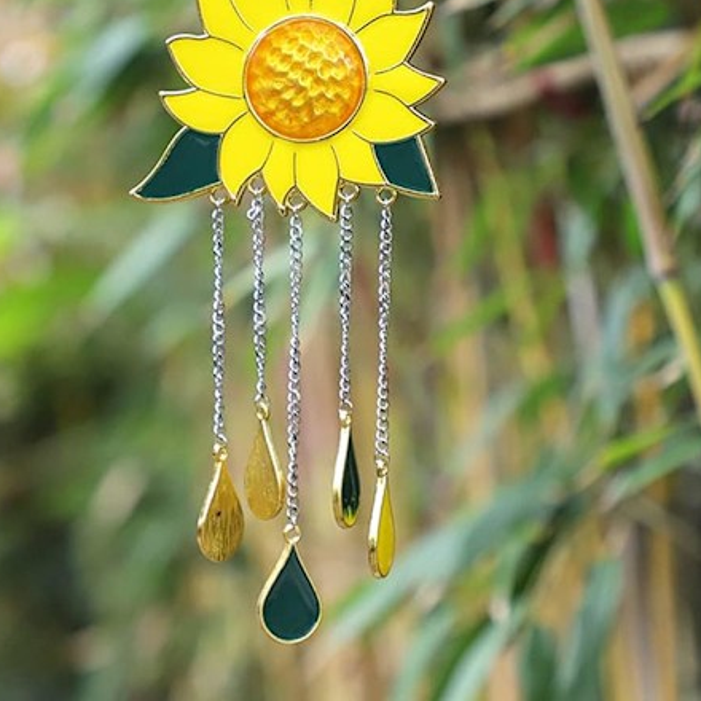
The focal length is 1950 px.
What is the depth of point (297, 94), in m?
0.679
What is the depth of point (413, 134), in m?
0.687
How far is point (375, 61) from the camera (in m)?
0.685
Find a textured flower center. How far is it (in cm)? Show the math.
Location: (305, 78)
Endpoints: (282, 136), (327, 21)
Size in pixels = sqrt((327 - 282)^2 + (136 - 21)^2) = 123 px
Real size ≈ 4.3 cm
Distance = focal length * real size / size in pixels = 1950 * 4.3 / 123 = 68.2 cm
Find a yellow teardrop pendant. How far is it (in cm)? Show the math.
Location: (220, 515)
Endpoints: (219, 560), (223, 450)
Size in pixels = sqrt((223 - 219)^2 + (560 - 450)^2) = 110 px
Real size ≈ 3.9 cm
Distance = focal length * real size / size in pixels = 1950 * 3.9 / 110 = 69.1 cm
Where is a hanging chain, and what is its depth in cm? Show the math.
Location: (292, 365)
Endpoints: (292, 540), (295, 206)
Size in pixels = sqrt((295 - 292)^2 + (540 - 206)^2) = 334 px
Real size ≈ 12.0 cm
Distance = focal length * real size / size in pixels = 1950 * 12.0 / 334 = 70.1 cm
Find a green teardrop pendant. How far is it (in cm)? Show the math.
Location: (346, 480)
Endpoints: (346, 422), (346, 528)
Size in pixels = 528 - 422 = 106 px
Real size ≈ 3.7 cm
Distance = focal length * real size / size in pixels = 1950 * 3.7 / 106 = 68.1 cm
